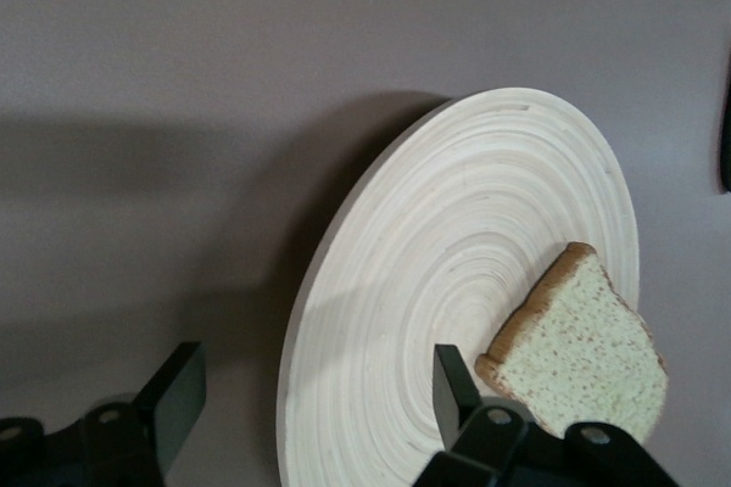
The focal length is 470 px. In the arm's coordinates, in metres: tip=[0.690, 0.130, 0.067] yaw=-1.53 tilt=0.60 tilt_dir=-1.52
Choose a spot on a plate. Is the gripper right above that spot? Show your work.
Plate: pixel (466, 219)
Where the gripper would land: (276, 349)
Error right in the picture: about 0.133 m
Error up in the picture: about 0.040 m
Picture right, in the arm's axes = (cos(yaw), sin(yaw)) = (cos(-1.53), sin(-1.53)) = (0.041, -0.999)
Picture up, in the arm's axes = (-sin(yaw), cos(yaw)) = (0.999, 0.041)
Move = error right * picture right + error up * picture up = 0.133 * (0.041, -0.999) + 0.040 * (0.999, 0.041) = (0.045, -0.131) m
Target = tip + move = (0.690, 0.130) + (0.045, -0.131) = (0.735, -0.001) m
Length of the move = sqrt(0.045^2 + (-0.131)^2) = 0.139 m
Lined up (within 0.02 m)? 0.139 >= 0.02, so no
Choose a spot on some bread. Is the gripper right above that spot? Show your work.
Bread: pixel (581, 347)
Where the gripper would land: (276, 349)
Error right in the picture: about 0.226 m
Error up in the picture: about -0.055 m
Picture right, in the arm's axes = (cos(yaw), sin(yaw)) = (cos(-1.53), sin(-1.53)) = (0.041, -0.999)
Picture up, in the arm's axes = (-sin(yaw), cos(yaw)) = (0.999, 0.041)
Move = error right * picture right + error up * picture up = 0.226 * (0.041, -0.999) + (-0.055) * (0.999, 0.041) = (-0.046, -0.228) m
Target = tip + move = (0.690, 0.130) + (-0.046, -0.228) = (0.644, -0.098) m
Length of the move = sqrt((-0.046)^2 + (-0.228)^2) = 0.233 m
Lined up (within 0.02 m)? 0.233 >= 0.02, so no
